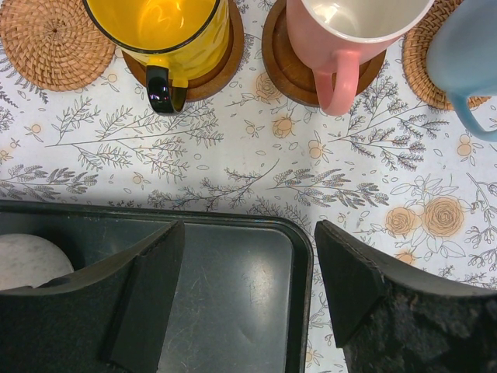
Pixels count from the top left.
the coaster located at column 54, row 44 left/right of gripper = Left
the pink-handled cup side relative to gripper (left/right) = Right
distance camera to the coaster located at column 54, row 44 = 0.273 m
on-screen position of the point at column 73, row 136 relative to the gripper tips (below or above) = Above
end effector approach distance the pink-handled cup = 0.092 m
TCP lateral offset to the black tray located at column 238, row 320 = 0.012 m to the left
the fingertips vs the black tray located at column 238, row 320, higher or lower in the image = Higher
